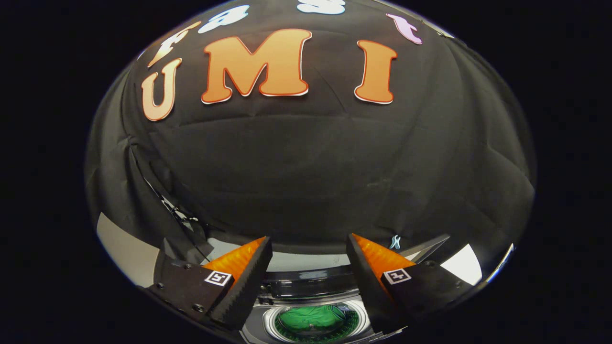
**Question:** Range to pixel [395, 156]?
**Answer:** It's roughly 63.0 centimetres from the lens.

